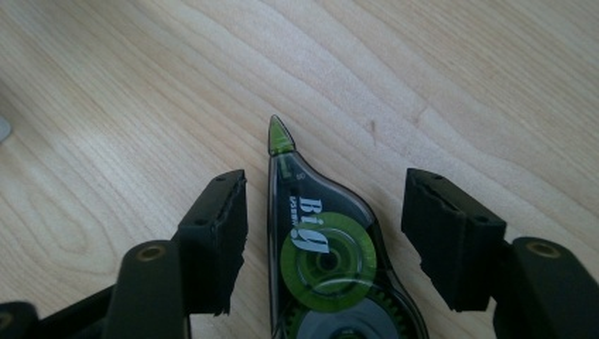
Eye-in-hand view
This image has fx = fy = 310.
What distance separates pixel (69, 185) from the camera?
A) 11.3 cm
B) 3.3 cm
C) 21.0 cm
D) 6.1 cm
A) 11.3 cm
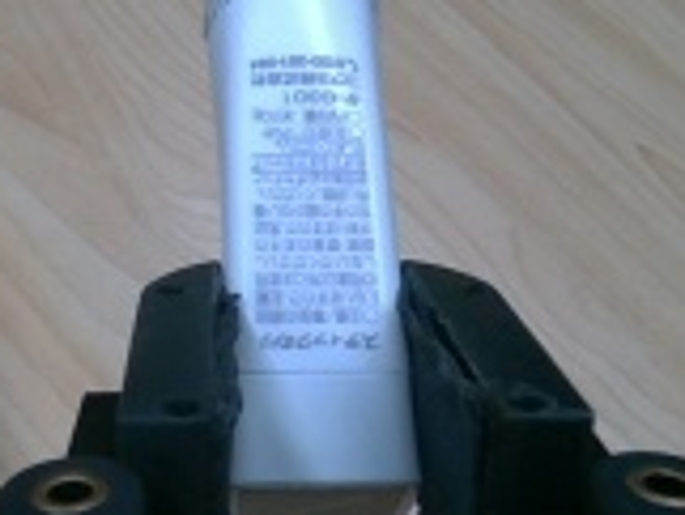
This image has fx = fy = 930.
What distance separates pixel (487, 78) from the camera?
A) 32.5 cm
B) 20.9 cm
A) 32.5 cm
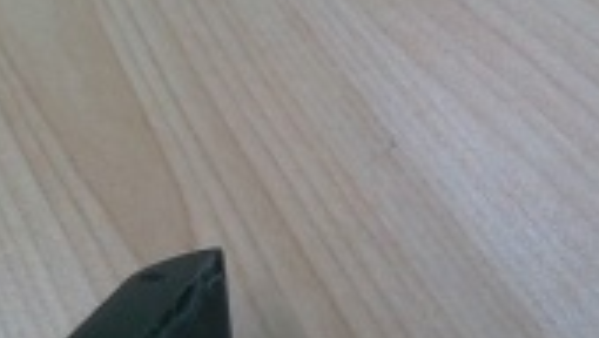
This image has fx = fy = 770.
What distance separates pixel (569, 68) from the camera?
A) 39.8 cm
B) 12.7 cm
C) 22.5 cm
B) 12.7 cm
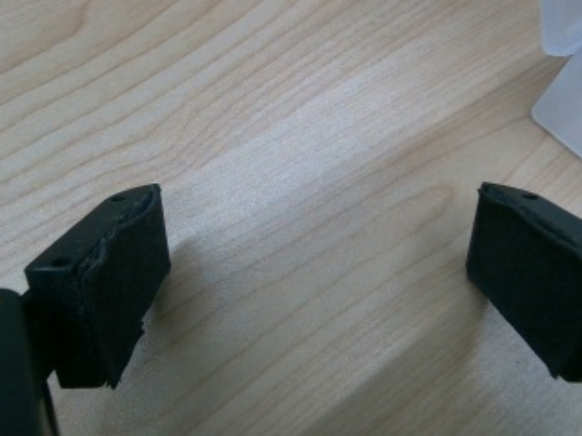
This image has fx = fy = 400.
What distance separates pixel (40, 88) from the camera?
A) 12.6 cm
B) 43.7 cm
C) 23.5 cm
A) 12.6 cm
